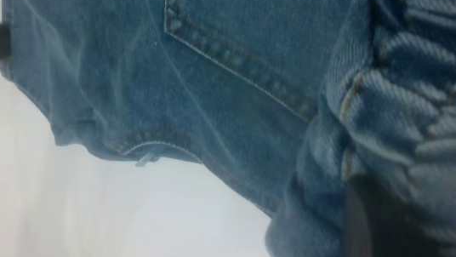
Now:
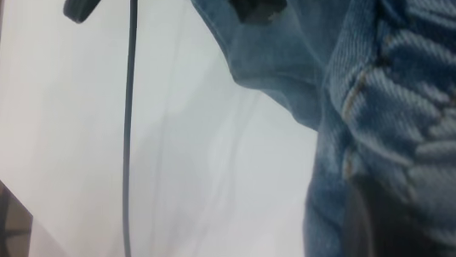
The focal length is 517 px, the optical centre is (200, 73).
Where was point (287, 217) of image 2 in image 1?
[117, 249]
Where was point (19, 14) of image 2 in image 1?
out of view
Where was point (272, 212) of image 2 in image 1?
[109, 248]
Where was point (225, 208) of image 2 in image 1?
out of view
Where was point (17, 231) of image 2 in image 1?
out of view
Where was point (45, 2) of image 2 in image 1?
out of view
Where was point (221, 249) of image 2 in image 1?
out of view
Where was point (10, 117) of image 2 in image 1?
out of view
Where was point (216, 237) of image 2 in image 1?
out of view
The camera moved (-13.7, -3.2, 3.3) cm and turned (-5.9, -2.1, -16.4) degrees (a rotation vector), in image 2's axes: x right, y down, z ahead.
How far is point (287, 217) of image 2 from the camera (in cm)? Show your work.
Same point in image 1: (117, 249)
Lens distortion: small
Corrected for the turn = (117, 249) rotated by (5.9, 2.1, 16.4) degrees = (101, 165)
Shift in x = 101 - 287 = -186 px
Pixels from centre = 101 - 200 = -99 px
Depth = (focal length * move right - pixels from centre * move ahead) / shift = (517 * (-13.7) - (-99) * 3.3) / (-186) = (-7082.9 - (-326.7)) / (-186) = -6756.2 / (-186) = 36.3 cm
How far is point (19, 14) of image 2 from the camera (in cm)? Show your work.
Same point in image 1: out of view, so can't triangulate
Depth by eye: about 78.8 cm
